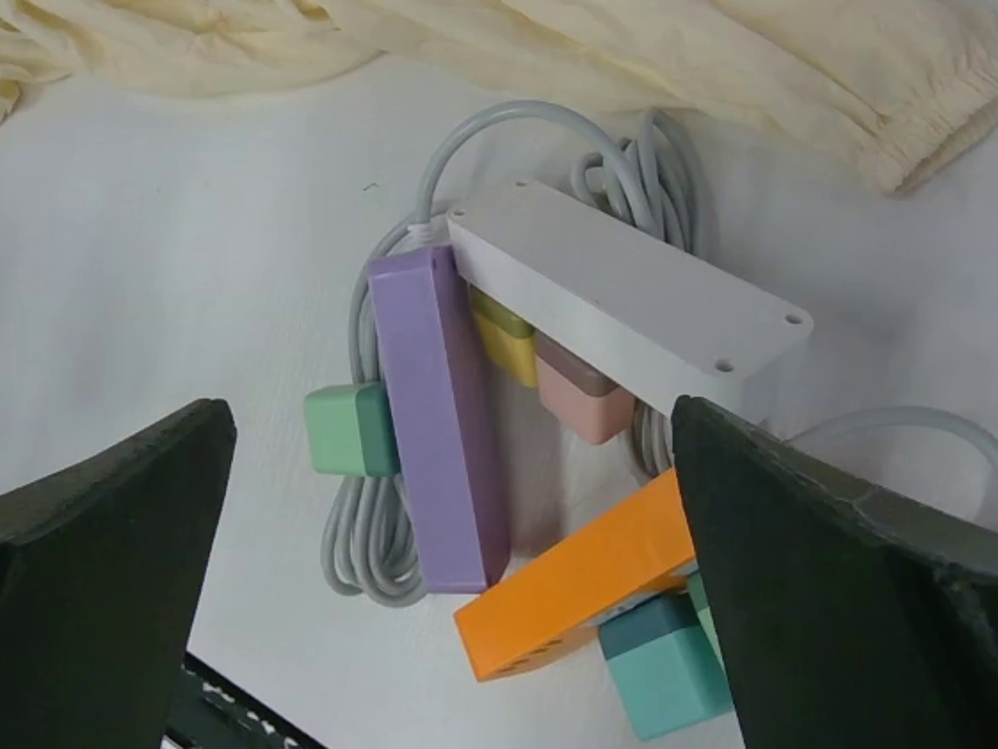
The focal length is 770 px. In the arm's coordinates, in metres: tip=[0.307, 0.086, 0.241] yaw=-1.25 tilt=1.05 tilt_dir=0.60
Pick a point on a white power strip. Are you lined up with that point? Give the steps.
White power strip: pixel (666, 322)
Going straight down, the gripper lands at: (669, 406)
Error right in the picture ~ 0.018 m
Error up in the picture ~ 0.029 m
Picture right, in the arm's axes = (cos(yaw), sin(yaw)) = (cos(-1.25), sin(-1.25)) = (0.315, -0.949)
Picture up, in the arm's axes = (-sin(yaw), cos(yaw)) = (0.949, 0.315)
Move = error right * picture right + error up * picture up = 0.018 * (0.315, -0.949) + 0.029 * (0.949, 0.315) = (0.033, -0.008) m
Target = tip + move = (0.307, 0.086) + (0.033, -0.008) = (0.340, 0.078) m
Distance to move = sqrt(0.033**2 + (-0.008)**2) = 0.034 m
Lined up (within 0.02 m)? 0.034 >= 0.02, so no
